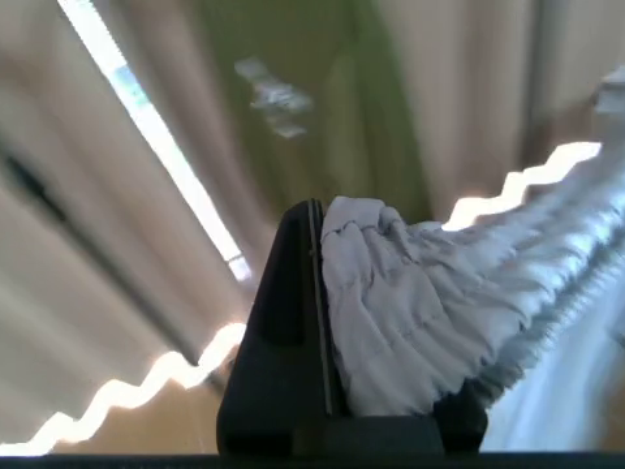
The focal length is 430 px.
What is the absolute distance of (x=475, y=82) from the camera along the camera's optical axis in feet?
3.078

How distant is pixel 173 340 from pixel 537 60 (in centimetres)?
110.2

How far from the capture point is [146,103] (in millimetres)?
675

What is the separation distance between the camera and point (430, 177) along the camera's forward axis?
3.514ft

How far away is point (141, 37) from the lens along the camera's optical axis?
0.617m

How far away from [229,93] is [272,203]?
0.263 m

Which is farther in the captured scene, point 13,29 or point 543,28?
point 543,28

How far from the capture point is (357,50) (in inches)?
29.74

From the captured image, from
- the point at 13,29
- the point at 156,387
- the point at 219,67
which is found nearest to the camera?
the point at 13,29

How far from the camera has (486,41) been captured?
882 mm

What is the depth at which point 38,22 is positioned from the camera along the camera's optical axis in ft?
1.839

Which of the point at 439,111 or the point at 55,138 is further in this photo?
the point at 439,111

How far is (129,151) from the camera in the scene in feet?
2.379

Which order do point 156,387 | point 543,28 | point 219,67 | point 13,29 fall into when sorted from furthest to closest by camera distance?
point 156,387 → point 543,28 → point 219,67 → point 13,29

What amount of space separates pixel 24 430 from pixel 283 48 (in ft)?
3.748

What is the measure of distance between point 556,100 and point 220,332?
41.56 inches

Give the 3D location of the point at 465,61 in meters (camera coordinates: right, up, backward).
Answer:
(0.317, 0.359, -0.892)

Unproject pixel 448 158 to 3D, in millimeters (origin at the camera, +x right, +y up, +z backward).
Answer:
(331, 187, -1054)

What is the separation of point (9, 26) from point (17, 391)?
0.832 meters

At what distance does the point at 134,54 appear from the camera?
24.56 inches

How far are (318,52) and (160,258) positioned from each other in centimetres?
53.4

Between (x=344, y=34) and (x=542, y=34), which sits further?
(x=542, y=34)

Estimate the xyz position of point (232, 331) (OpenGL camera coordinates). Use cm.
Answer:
(-22.3, -26.8, -116.6)
